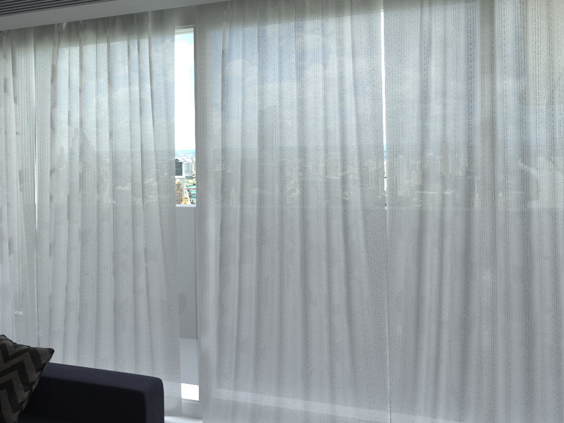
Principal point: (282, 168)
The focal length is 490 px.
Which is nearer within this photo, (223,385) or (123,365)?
(223,385)

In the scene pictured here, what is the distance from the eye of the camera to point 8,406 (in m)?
2.39

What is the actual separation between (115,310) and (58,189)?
2.97 ft

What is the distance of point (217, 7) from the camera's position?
291 centimetres

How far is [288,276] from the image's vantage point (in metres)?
2.78

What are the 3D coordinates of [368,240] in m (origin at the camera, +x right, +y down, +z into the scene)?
(0.46, 0.39, 2.62)

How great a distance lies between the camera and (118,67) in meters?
3.17

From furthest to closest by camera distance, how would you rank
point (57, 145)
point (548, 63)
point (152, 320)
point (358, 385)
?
point (57, 145)
point (152, 320)
point (358, 385)
point (548, 63)

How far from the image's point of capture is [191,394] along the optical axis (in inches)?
123

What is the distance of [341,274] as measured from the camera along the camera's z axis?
270 cm

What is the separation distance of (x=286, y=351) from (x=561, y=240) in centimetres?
156

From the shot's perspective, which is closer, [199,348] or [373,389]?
[373,389]

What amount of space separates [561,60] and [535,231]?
84 centimetres

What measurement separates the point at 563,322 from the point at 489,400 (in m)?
0.53

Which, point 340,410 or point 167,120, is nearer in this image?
point 340,410

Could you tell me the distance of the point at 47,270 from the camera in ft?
11.1

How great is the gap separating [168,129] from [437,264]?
1770 mm

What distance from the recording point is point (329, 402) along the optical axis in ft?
8.80

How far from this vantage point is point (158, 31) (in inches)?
122

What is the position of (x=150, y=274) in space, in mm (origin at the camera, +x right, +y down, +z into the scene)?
(-833, 672, 3071)

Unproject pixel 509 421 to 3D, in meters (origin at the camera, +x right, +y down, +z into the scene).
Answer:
(1.14, 1.27, 2.44)

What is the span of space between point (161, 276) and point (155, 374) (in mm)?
608

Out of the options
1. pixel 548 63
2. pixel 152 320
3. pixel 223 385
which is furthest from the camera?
pixel 152 320
